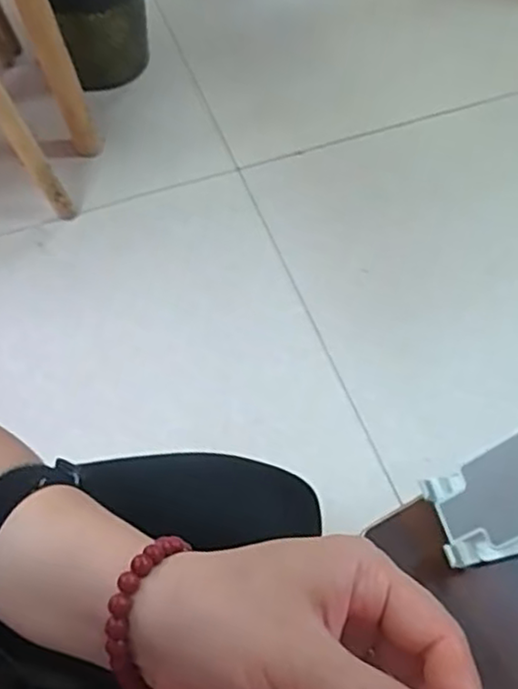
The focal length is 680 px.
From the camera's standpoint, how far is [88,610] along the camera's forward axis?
0.244m

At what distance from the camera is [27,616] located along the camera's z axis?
265 mm

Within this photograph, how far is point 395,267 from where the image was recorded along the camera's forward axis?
1.163m

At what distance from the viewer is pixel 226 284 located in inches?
43.96

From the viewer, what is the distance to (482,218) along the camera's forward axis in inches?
46.69

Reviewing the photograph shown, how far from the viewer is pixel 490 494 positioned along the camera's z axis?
0.453 m

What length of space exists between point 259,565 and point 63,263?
39.82 inches

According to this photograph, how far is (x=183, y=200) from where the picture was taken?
122.9 cm

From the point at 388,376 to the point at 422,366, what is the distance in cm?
5.7

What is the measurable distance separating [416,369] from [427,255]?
0.761ft

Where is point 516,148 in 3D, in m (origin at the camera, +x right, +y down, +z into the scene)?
(0.469, -0.353, 1.292)

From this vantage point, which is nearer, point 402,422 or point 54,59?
point 402,422

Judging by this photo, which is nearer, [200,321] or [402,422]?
[402,422]

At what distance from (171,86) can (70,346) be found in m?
0.691

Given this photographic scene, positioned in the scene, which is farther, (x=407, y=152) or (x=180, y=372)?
(x=407, y=152)

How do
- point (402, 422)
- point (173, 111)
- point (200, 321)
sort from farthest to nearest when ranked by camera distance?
1. point (173, 111)
2. point (200, 321)
3. point (402, 422)

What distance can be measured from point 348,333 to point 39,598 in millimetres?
867

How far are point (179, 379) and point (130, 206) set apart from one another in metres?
0.376

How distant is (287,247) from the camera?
1.195 meters

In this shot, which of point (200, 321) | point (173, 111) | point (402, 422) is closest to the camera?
point (402, 422)

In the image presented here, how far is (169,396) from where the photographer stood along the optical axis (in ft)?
3.314

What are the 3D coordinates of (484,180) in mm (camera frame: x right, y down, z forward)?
(388, -278, 1212)

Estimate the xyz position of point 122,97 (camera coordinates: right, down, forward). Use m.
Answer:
(-0.283, -0.504, 1.453)
